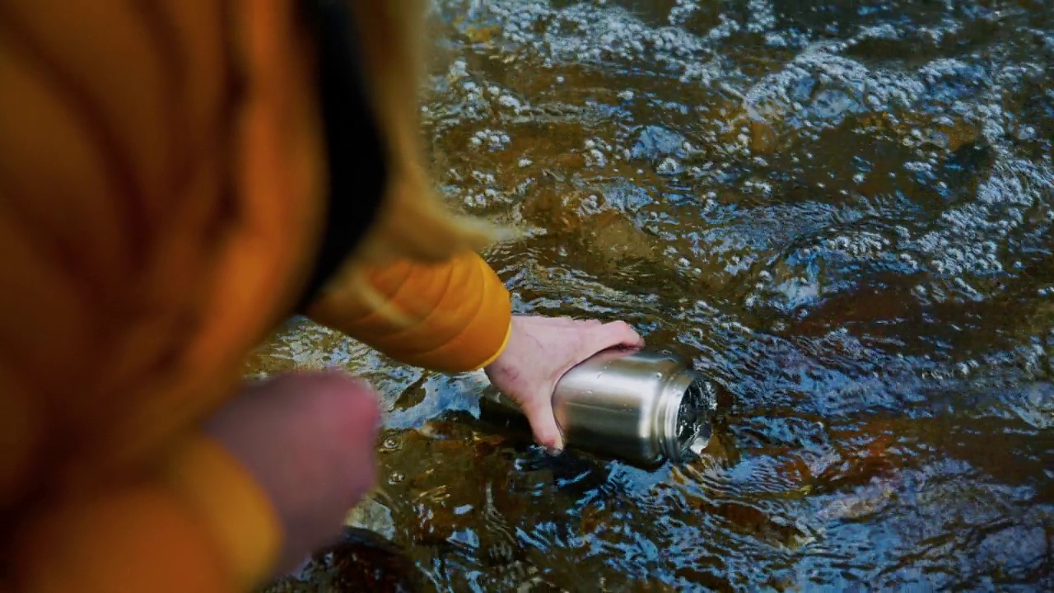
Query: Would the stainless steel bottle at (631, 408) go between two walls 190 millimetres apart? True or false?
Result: True
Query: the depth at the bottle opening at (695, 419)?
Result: 939 millimetres
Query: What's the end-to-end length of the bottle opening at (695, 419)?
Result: 67 millimetres
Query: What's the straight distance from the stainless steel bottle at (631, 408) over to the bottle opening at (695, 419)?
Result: 93 millimetres
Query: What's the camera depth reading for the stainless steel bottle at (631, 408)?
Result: 870 millimetres
